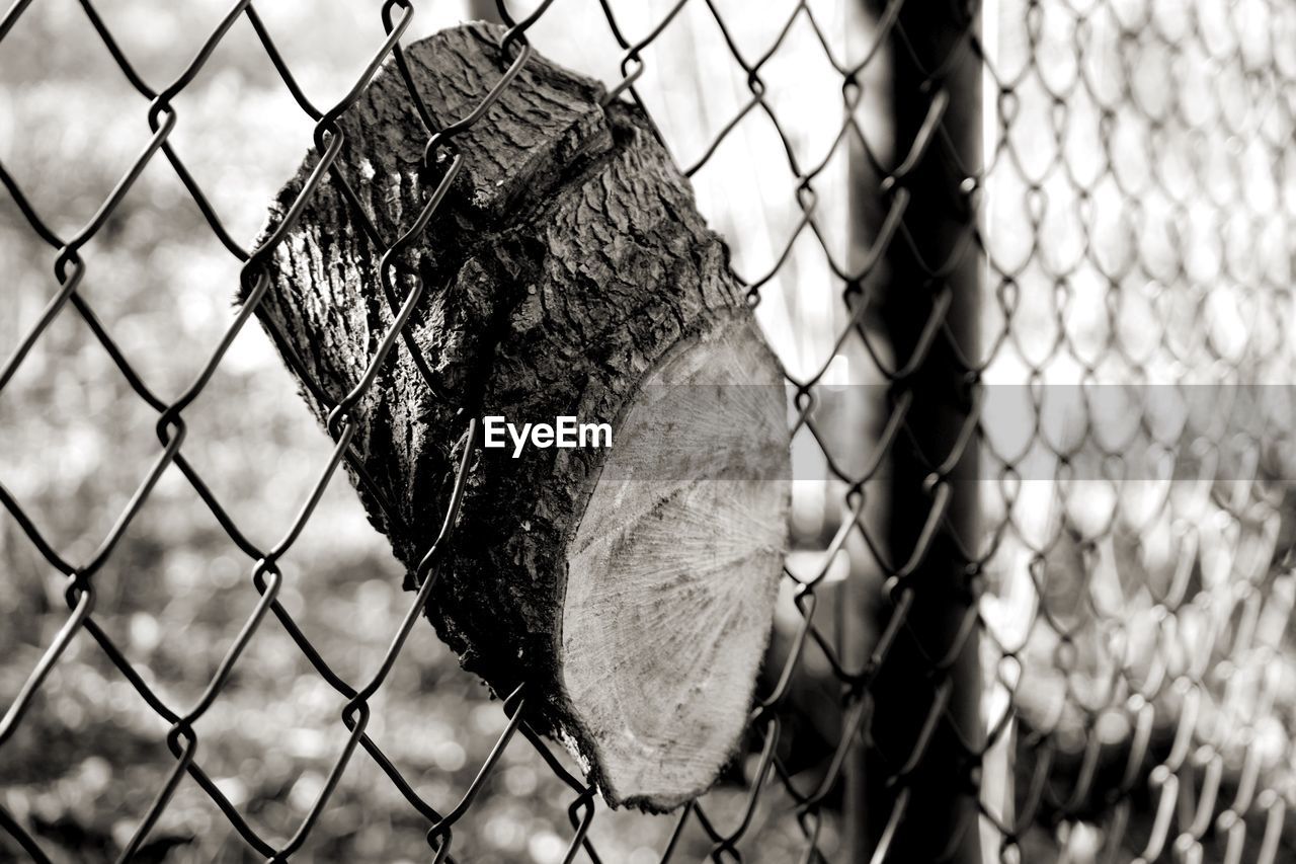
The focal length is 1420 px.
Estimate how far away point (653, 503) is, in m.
0.41
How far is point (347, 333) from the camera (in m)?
0.41
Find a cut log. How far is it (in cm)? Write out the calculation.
Pixel: (555, 342)
Edges: (412, 45), (704, 790)
Size in pixels = sqrt((704 - 412)^2 + (790 - 45)^2) = 800 px
Real size: about 23.0 cm
Distance = focal length * real size / size in pixels = 1420 * 23.0 / 800 = 40.8 cm
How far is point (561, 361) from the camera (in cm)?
39.5
